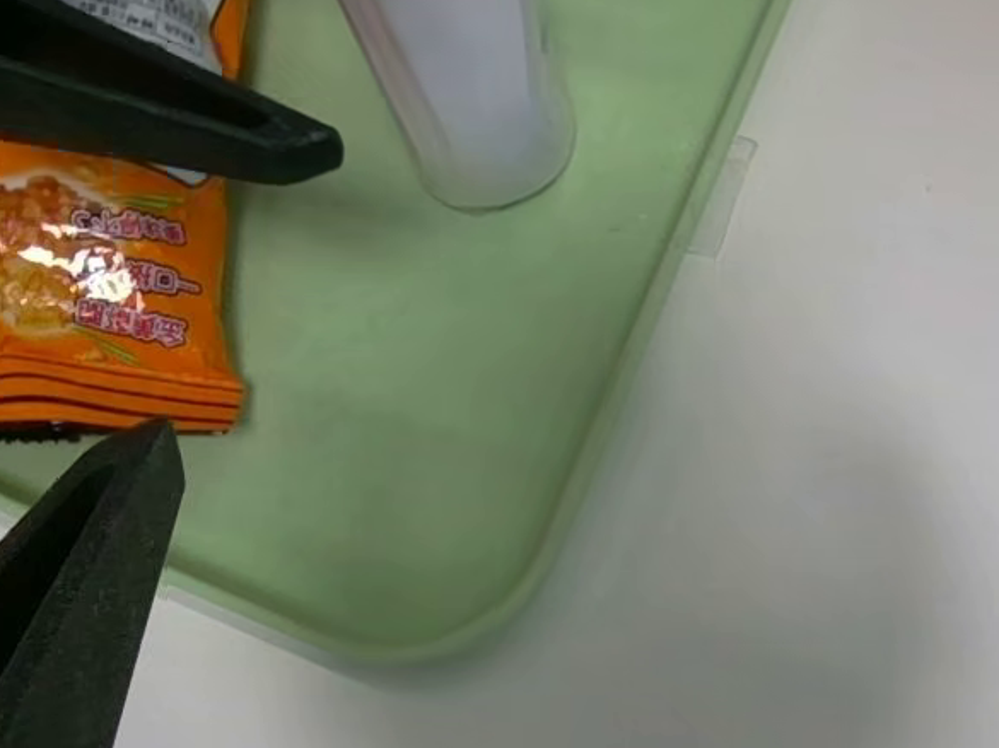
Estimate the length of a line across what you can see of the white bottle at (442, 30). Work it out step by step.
Real size ~ 3.3 cm
Edges: (362, 50), (536, 8)
Size in the image = sqrt((536 - 362)**2 + (50 - 8)**2) = 179 px
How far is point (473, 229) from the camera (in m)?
0.252
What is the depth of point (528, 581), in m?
0.223
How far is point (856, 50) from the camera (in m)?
0.250
